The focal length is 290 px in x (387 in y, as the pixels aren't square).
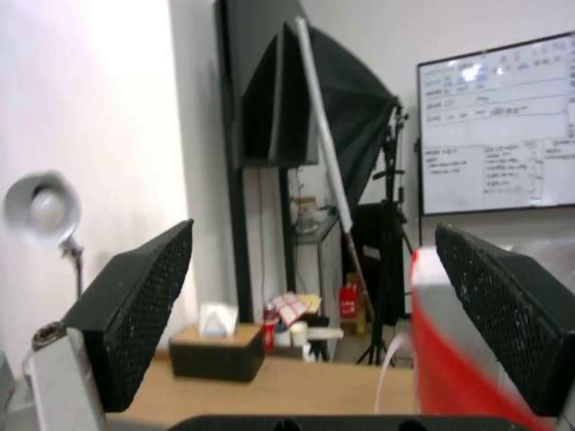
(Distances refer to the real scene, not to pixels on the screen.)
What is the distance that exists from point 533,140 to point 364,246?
1.38 meters

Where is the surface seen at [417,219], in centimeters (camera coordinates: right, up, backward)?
(109.0, -2.1, -243.7)

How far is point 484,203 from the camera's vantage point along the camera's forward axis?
7.279ft

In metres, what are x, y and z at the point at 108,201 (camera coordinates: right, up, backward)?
(-0.561, 0.036, -0.891)

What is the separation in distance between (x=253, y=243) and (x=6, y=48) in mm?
941

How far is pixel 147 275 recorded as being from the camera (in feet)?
0.27

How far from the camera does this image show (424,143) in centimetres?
225.6

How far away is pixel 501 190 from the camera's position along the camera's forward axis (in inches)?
85.80

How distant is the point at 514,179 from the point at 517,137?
232 millimetres

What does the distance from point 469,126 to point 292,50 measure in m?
1.69

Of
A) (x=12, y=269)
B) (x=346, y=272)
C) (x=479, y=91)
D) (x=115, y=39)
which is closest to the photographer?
(x=115, y=39)

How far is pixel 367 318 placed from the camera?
261.0 centimetres

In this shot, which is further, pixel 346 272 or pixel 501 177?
pixel 346 272

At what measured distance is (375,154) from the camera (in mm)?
1252

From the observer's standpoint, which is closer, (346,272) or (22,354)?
(22,354)

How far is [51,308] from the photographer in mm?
1006

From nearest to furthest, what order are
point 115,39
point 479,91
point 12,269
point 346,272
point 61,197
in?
1. point 61,197
2. point 115,39
3. point 12,269
4. point 479,91
5. point 346,272

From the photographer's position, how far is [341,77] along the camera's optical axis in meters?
1.21

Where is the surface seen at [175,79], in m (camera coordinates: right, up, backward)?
(-0.311, 0.281, -0.788)

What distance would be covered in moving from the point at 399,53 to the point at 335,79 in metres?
1.53

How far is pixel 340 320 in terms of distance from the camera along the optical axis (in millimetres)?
2552

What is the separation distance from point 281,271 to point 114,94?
908 millimetres

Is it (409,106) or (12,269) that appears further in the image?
(409,106)
